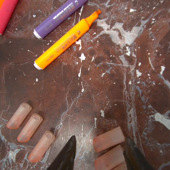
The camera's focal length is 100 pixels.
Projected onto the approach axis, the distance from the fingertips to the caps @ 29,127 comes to 1.3 inches.
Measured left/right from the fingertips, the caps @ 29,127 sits 3.7 inches to the left.
